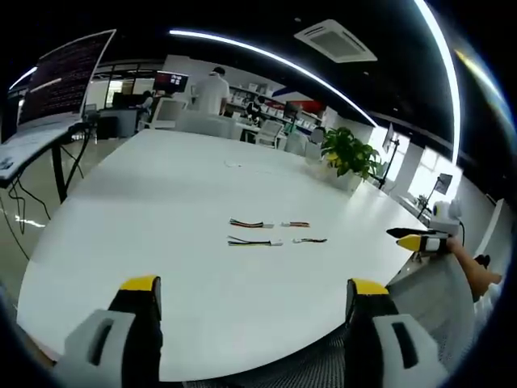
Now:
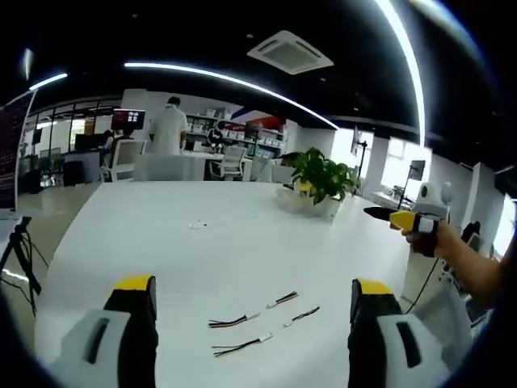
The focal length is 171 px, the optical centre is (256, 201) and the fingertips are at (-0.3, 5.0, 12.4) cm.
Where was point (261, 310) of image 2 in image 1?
[275, 224]
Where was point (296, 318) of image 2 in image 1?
[305, 240]
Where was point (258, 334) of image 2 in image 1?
[269, 239]
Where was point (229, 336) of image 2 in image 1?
[244, 233]
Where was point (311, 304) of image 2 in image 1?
[320, 236]
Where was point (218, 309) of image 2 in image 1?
[240, 214]
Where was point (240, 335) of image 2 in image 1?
[254, 235]
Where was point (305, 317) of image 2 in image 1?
[313, 242]
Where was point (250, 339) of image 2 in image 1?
[262, 240]
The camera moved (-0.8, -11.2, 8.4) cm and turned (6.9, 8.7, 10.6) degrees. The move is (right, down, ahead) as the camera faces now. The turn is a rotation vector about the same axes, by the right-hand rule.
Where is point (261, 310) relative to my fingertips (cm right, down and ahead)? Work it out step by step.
Same point in image 1: (275, 224)
Lens distortion: too large to triangulate
Depth ≈ 27.3 cm
Right of the camera ≈ 0.9 cm
Down from the camera ≈ 20.4 cm
Offset = (right, down, depth) − fingertips = (0.9, 20.4, 27.3) − (-0.3, 5.0, 12.4) = (1.2, 15.4, 14.9) cm
Between the fingers? no
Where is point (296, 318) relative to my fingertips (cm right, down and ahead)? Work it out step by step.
Same point in image 1: (305, 240)
Lens distortion: too large to triangulate
Depth ≈ 25.8 cm
Right of the camera ≈ 7.5 cm
Down from the camera ≈ 22.0 cm
Offset = (right, down, depth) − fingertips = (7.5, 22.0, 25.8) − (-0.3, 5.0, 12.4) = (7.8, 17.0, 13.4) cm
Between the fingers? no
